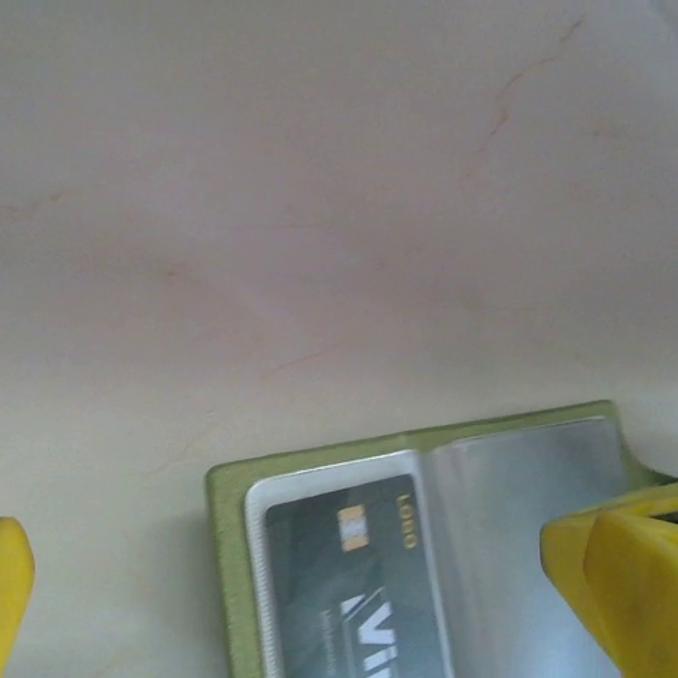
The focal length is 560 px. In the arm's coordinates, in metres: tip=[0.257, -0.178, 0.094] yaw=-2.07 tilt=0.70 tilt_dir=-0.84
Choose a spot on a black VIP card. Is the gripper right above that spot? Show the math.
Black VIP card: pixel (355, 601)
Spot straight below the gripper: (243, 510)
Gap right in the picture ≈ 0.032 m
Gap up in the picture ≈ -0.026 m
Picture right, in the arm's axes = (cos(yaw), sin(yaw)) = (cos(-2.07), sin(-2.07)) = (-0.479, -0.878)
Picture up, in the arm's axes = (-sin(yaw), cos(yaw)) = (0.878, -0.479)
Move = gap right · picture right + gap up · picture up = 0.032 · (-0.479, -0.878) + (-0.026) · (0.878, -0.479) = (-0.038, -0.016) m
Goal = tip + move = (0.257, -0.178) + (-0.038, -0.016) = (0.219, -0.194) m
Distance to move = √((-0.038)² + (-0.016)²) = 0.041 m
Lined up (within 0.02 m)? 0.041 ≥ 0.02, so no
